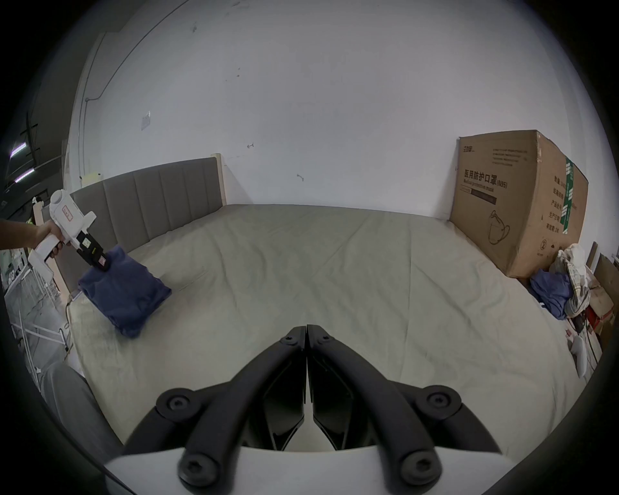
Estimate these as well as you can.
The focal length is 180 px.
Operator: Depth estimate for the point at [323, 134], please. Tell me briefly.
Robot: The point at [323, 134] is at a depth of 89.9 cm.
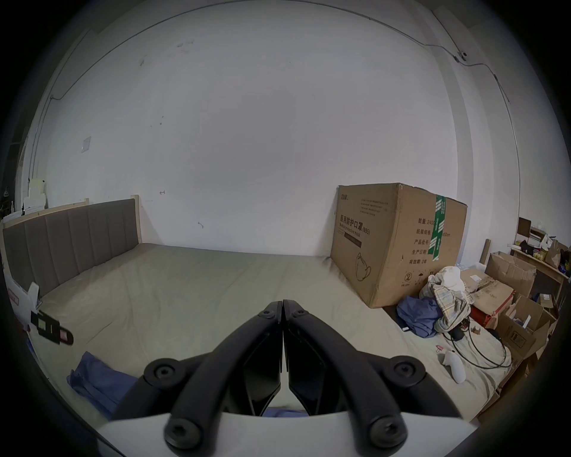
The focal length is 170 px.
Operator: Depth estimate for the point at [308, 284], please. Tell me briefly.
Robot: The point at [308, 284] is at a depth of 76.7 cm.
